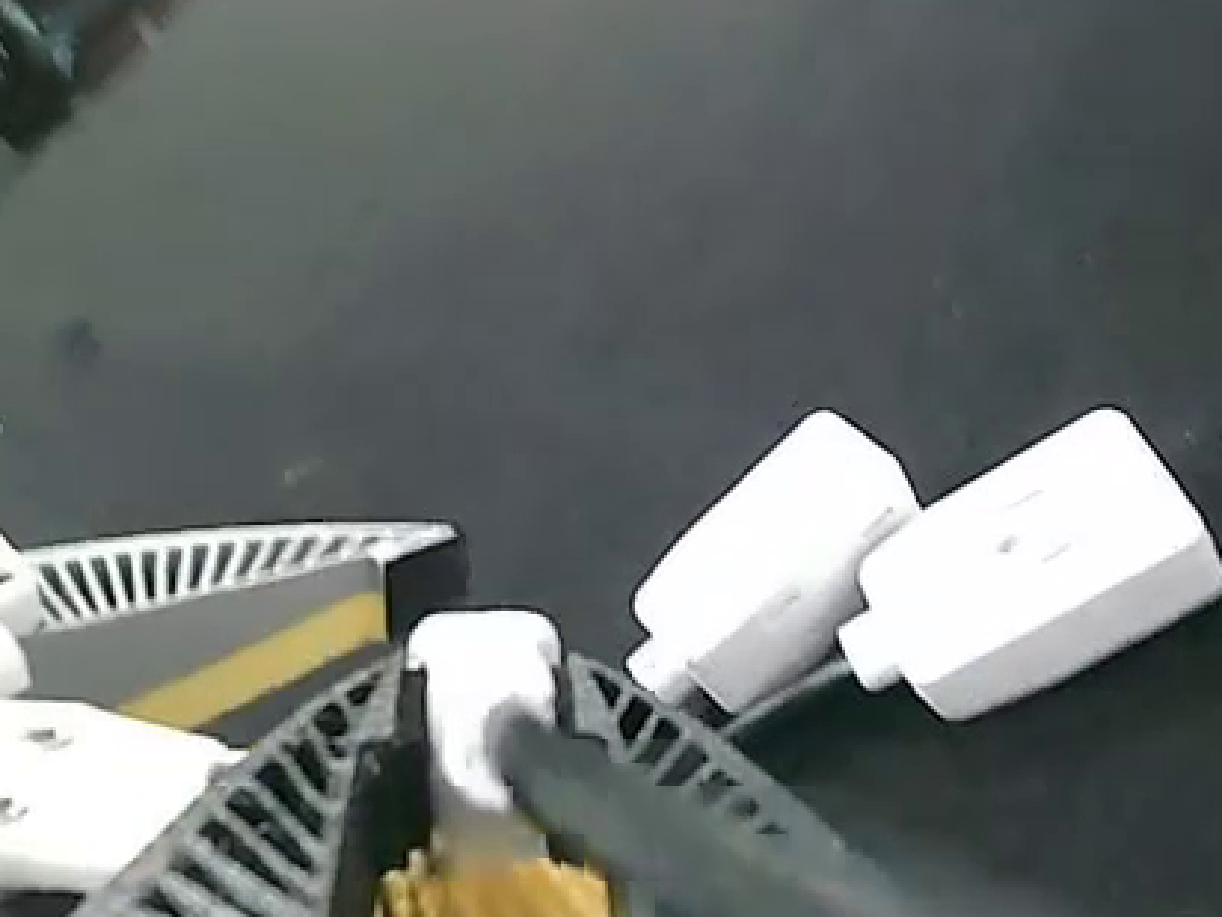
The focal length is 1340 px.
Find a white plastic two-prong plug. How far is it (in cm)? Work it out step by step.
Position in the image: (481, 669)
Opposite edges: (484, 612), (484, 859)
Apparent span = 859 − 612 = 247 px
Real span ≈ 2.3 cm
Depth = focal length × real span ÷ apparent span = 1340 × 2.3 ÷ 247 = 12.5 cm
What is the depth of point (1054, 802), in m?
0.204
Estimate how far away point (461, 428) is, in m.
0.338
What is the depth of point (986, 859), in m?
0.204
